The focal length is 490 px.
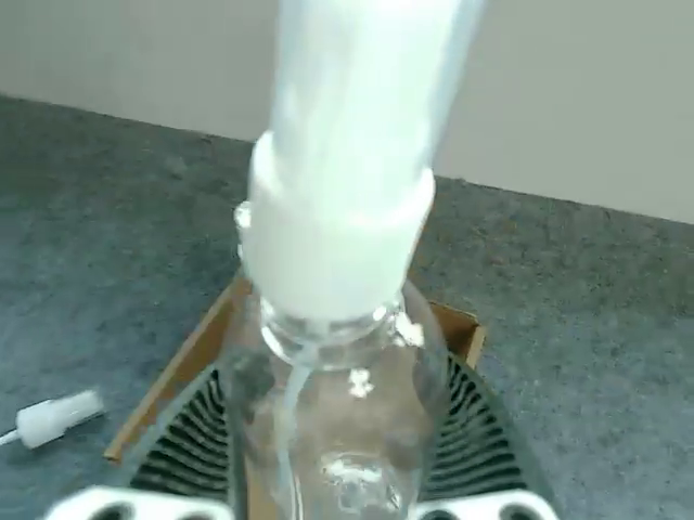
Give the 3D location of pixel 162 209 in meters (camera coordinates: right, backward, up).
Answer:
(-0.159, -0.393, 0.041)

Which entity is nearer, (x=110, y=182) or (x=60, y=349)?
(x=60, y=349)

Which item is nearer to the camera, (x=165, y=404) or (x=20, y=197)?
(x=165, y=404)

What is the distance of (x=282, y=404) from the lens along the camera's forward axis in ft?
0.298

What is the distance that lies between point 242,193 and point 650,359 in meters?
0.325

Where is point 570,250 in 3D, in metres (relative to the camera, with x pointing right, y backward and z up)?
(0.164, -0.380, 0.008)

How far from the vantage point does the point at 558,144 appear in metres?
0.372

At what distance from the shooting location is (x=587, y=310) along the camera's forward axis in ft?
1.139

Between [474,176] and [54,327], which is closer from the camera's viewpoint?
[54,327]

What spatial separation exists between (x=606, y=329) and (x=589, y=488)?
0.110 metres

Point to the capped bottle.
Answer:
(336, 368)

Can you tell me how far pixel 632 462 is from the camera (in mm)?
284

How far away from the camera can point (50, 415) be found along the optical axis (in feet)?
0.891

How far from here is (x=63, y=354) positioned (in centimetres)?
31.4

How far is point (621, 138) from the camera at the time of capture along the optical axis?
35.4cm

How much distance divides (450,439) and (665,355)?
298 millimetres

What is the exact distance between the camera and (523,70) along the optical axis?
33.4 centimetres

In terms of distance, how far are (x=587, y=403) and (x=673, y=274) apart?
138mm
